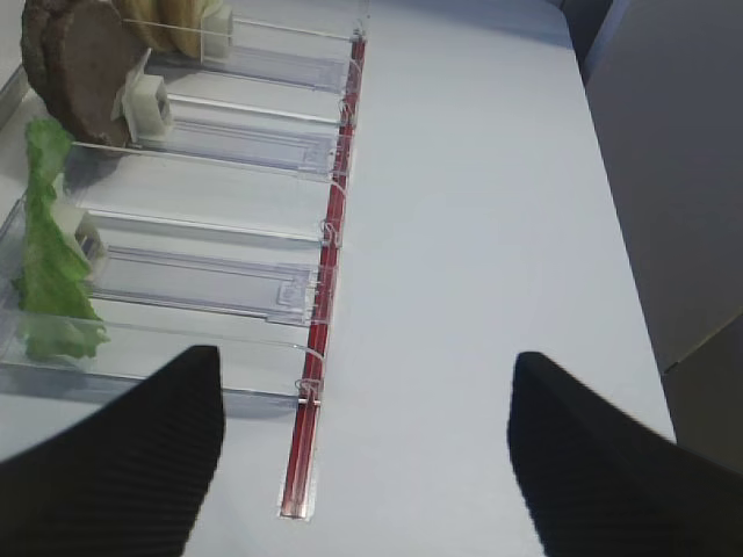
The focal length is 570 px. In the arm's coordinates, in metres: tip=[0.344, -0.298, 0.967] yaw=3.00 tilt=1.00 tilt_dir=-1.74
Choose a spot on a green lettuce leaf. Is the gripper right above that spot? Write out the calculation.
Green lettuce leaf: at (50, 284)
Where the gripper would land: (352, 533)
Offset right in the image ≈ -0.138 m
Offset up in the image ≈ 0.088 m
Image right, in the arm's axes = (cos(yaw), sin(yaw)) = (cos(3.00), sin(3.00)) = (-0.990, 0.141)
Image up, in the arm's axes = (-sin(yaw), cos(yaw)) = (-0.141, -0.990)
Move = offset right * image right + offset up * image up = -0.138 * (-0.990, 0.141) + 0.088 * (-0.141, -0.990) = (0.124, -0.107) m
Target = tip + move = (0.344, -0.298) + (0.124, -0.107) = (0.468, -0.405) m
Distance to move = sqrt(0.124^2 + (-0.107)^2) = 0.164 m
Lined up (within 0.02 m)? 0.164 >= 0.02, so no
